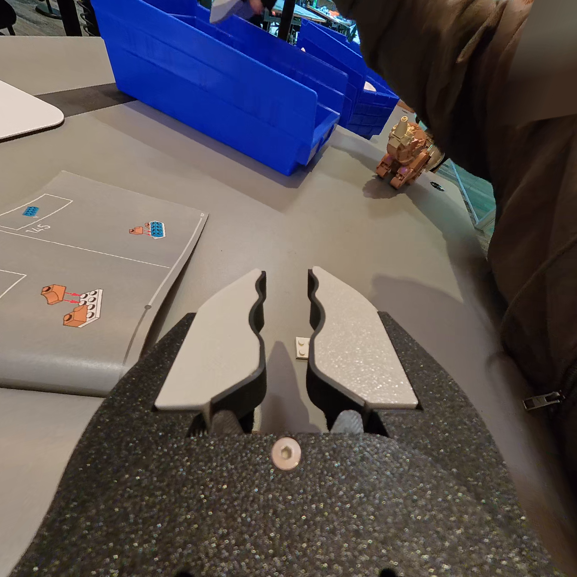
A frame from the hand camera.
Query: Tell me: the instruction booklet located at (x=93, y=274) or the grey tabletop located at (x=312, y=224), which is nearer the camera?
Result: That would be the instruction booklet.
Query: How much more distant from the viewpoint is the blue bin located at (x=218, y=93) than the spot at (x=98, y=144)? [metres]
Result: by 0.038m
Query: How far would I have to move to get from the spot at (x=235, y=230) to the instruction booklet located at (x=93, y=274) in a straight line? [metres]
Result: It's about 0.126m.
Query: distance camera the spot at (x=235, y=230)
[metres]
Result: It's about 0.243m away.
